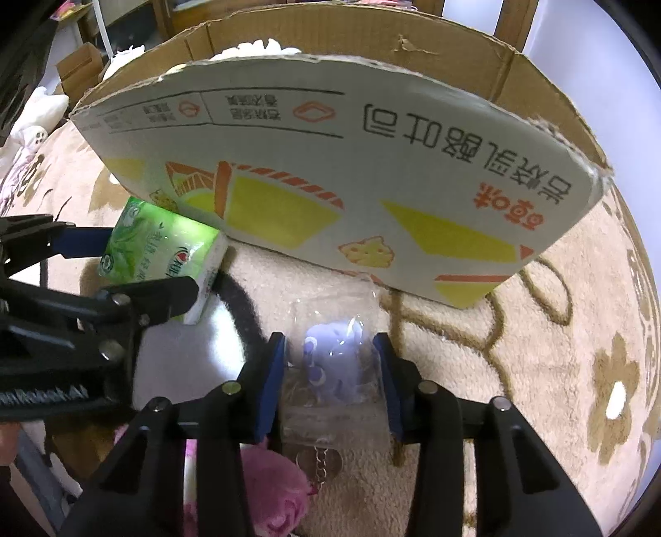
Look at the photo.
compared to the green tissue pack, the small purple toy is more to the right in this shot.
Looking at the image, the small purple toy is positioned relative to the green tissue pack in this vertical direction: down.
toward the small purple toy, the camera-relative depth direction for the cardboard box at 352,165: farther
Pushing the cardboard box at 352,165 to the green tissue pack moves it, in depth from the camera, farther
